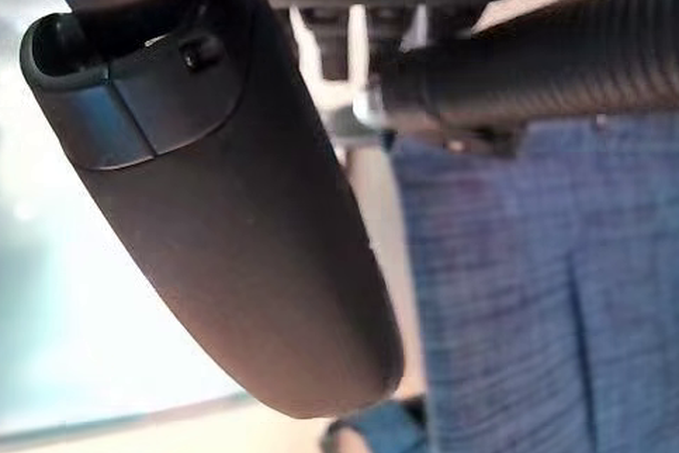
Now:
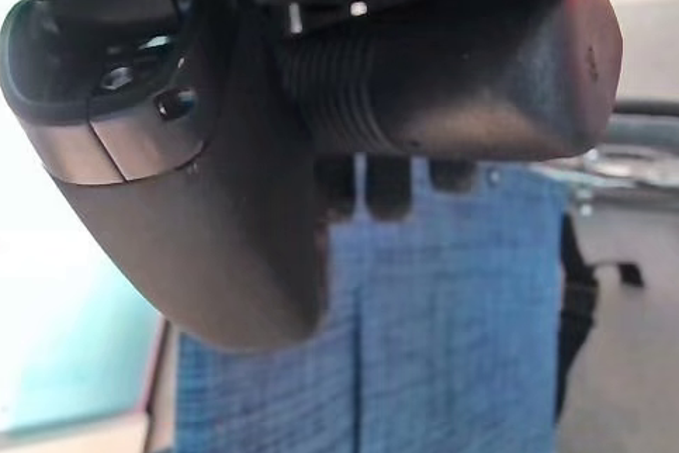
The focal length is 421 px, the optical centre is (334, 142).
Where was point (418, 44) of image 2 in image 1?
moved
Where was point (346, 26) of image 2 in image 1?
moved
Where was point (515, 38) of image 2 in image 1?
moved
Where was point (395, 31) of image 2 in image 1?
moved
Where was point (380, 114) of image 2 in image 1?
moved
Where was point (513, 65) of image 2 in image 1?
moved
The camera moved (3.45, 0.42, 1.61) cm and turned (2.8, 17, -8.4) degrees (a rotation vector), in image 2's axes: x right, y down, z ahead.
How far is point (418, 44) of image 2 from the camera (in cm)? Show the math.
In image 1: it moved, so can't triangulate
Depth by eye ≈ 7.0 cm
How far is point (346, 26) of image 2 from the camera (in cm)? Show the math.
In image 1: it moved, so can't triangulate
Depth by eye ≈ 7.9 cm
